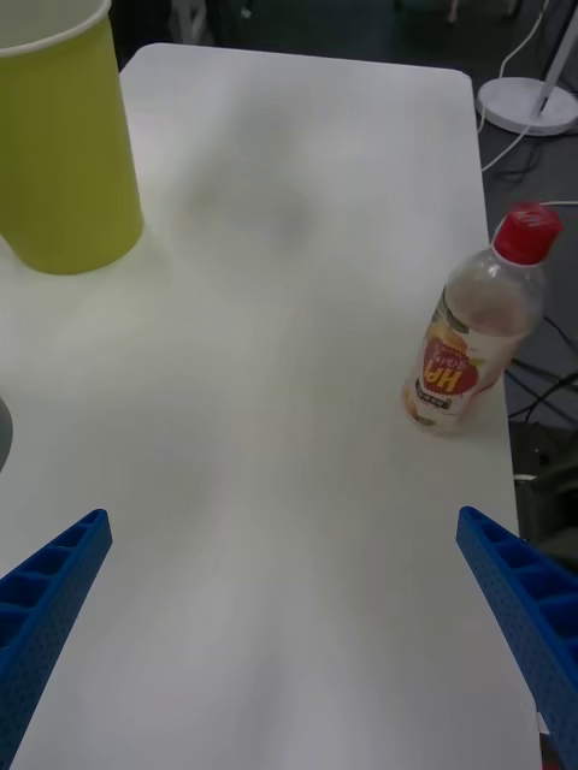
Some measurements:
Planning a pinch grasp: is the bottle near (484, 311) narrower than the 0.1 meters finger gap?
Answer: Yes
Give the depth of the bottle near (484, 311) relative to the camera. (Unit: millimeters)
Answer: The camera is 305 millimeters from the bottle near (484, 311).
